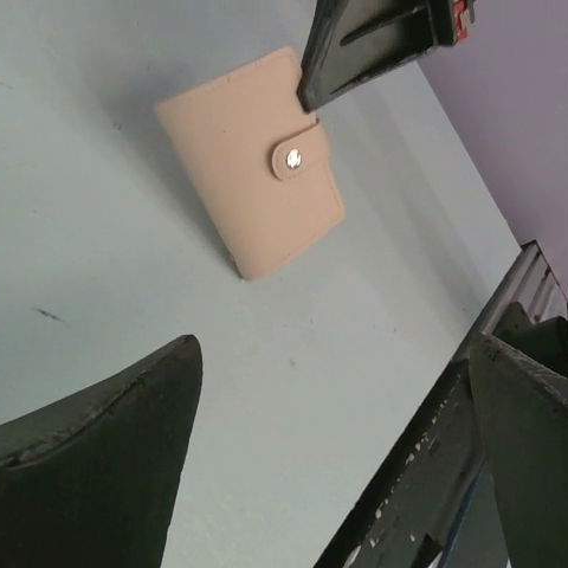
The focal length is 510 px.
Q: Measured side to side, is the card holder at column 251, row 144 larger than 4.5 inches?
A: no
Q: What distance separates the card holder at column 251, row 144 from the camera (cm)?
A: roughly 25.4 centimeters
